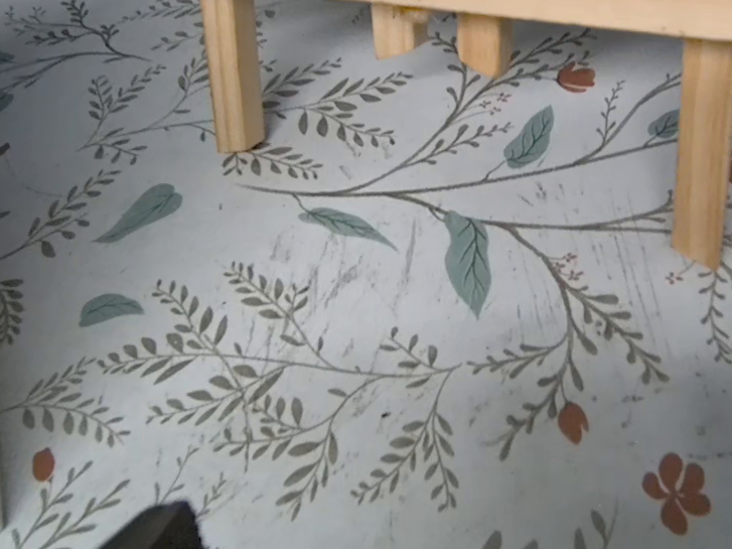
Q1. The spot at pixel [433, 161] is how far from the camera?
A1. 25.2 centimeters

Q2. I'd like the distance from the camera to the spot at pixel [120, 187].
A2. 29.0 centimeters

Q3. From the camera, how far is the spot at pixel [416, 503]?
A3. 19.1 centimeters

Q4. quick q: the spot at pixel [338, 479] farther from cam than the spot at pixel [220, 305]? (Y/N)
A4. N

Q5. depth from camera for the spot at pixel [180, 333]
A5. 24.4 centimeters

